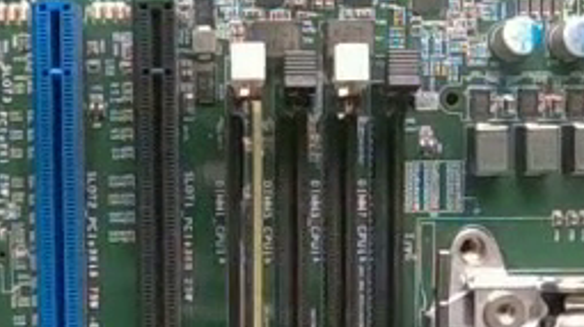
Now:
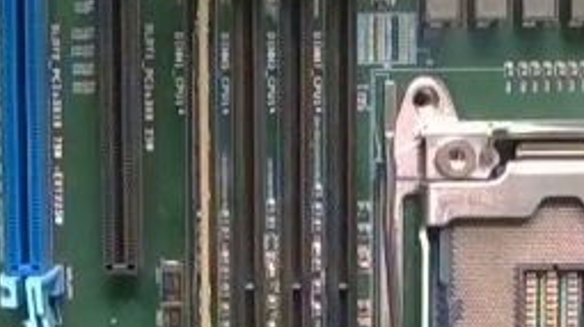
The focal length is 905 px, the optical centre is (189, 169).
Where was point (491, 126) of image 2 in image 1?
[540, 279]
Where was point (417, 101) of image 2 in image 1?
[464, 250]
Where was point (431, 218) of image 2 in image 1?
out of view
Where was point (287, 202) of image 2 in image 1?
out of view
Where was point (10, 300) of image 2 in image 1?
out of view
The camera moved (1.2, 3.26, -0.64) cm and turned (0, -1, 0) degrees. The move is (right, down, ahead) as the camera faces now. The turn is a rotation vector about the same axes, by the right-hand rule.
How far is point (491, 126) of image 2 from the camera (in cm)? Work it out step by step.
Match in image 1: (540, 279)
Lens distortion: small
Without the rotation = (540, 279) rotated by (0, 1, 0) degrees = (558, 280)
Parallax in y = 280 - 126 = 154 px
Pixels from centre = 280 - 169 = 111 px
Depth = (focal length · move down - pixels from centre · move ahead) / parallax = (905 · 3.26 - 111 · (-0.64)) / 154 = (2950.3 - (-71.04)) / 154 = 3021.34 / 154 = 19.6 cm
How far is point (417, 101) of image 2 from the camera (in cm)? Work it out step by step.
Match in image 1: (464, 250)
Lens distortion: small
Without the rotation = (464, 250) rotated by (0, 1, 0) degrees = (481, 250)
Parallax in y = 250 - 101 = 149 px
Pixels from centre = 250 - 169 = 81 px
Depth = (focal length · move down - pixels from centre · move ahead) / parallax = (905 · 3.26 - 81 · (-0.64)) / 149 = (2950.3 - (-51.84)) / 149 = 3002.14 / 149 = 20.1 cm
